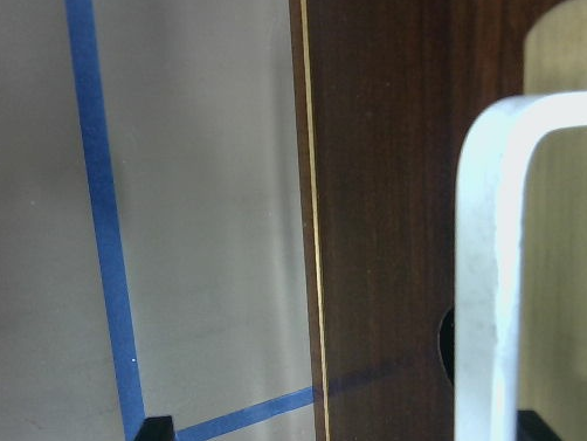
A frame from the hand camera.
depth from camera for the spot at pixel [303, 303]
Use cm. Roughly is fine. 28 cm.
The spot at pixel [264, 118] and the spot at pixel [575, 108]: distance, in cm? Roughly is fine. 16 cm.
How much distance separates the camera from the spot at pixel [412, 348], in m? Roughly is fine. 0.21 m.
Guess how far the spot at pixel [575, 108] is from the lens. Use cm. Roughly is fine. 12 cm.
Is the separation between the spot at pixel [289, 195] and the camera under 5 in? No.
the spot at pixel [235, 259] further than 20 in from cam No.
